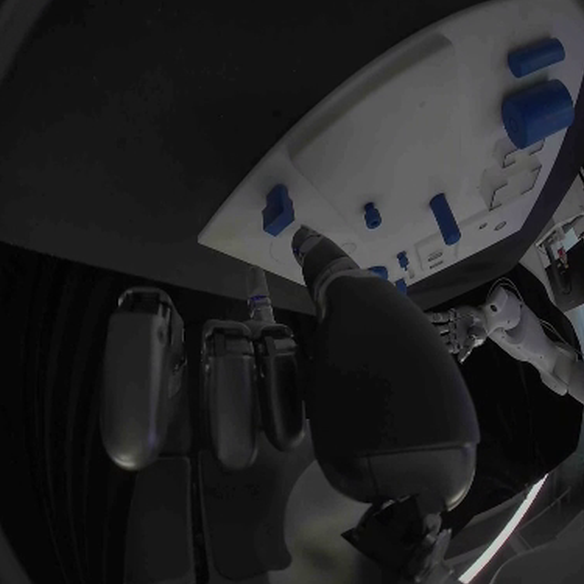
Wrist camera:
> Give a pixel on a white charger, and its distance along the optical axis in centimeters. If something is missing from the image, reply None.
None
